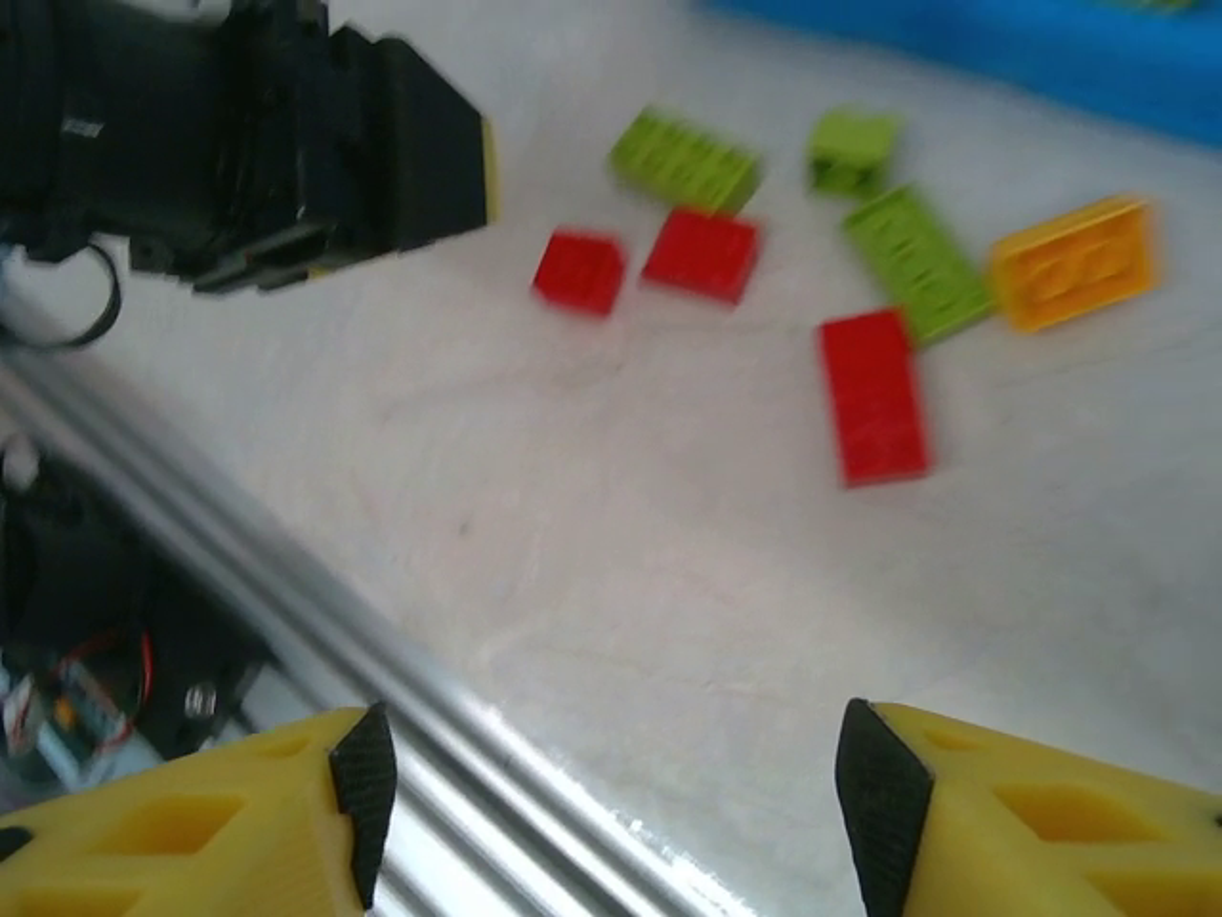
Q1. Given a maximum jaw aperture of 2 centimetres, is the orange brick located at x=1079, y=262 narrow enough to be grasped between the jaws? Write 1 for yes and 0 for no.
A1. 0

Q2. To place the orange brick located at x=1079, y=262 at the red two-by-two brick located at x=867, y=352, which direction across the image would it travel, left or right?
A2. left

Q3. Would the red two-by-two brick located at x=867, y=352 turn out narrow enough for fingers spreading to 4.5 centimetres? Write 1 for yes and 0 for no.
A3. 1

